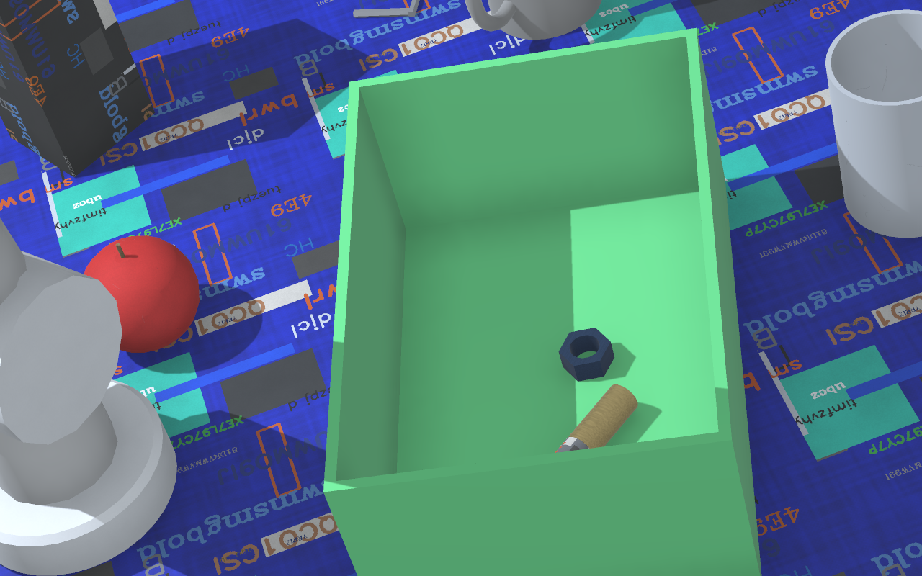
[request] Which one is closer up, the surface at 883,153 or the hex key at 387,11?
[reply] the surface at 883,153
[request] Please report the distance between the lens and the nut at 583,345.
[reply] I'd estimate 136 cm.
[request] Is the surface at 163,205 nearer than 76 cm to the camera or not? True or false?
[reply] false
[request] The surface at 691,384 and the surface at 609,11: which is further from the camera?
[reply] The surface at 609,11 is more distant.
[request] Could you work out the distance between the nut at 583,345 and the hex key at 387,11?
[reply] Just about 35 cm.
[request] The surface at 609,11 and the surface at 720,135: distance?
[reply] Approximately 15 cm.
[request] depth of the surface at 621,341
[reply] Approximately 137 cm.
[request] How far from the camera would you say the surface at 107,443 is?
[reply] The surface at 107,443 sits about 134 cm away.
